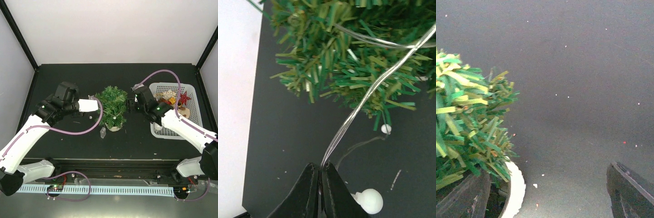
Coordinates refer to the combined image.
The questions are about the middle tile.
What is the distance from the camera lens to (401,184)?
1.006 feet

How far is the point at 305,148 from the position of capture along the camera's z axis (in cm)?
44.1

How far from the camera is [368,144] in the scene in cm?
34.3

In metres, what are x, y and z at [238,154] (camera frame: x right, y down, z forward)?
(-0.297, 0.152, 0.586)

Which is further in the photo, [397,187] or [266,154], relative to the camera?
[266,154]

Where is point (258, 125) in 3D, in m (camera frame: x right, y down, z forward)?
(-0.222, 0.052, 0.566)

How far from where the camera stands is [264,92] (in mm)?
547

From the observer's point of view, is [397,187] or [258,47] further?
[258,47]

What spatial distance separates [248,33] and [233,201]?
567 mm

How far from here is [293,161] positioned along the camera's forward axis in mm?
466

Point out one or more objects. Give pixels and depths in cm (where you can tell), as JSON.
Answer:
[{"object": "branches", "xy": [355, 68]}, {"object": "thin clear light wire", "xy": [355, 114]}, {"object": "white bead", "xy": [386, 129], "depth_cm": 30.8}, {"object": "white blob", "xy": [372, 201], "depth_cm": 32.4}]

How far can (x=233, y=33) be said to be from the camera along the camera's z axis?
50.5cm

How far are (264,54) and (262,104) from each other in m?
0.157

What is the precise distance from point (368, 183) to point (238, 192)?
0.500 m

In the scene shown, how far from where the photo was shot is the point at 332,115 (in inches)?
15.46

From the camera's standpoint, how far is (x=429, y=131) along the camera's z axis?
0.928 ft

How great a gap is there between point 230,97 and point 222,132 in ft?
0.358
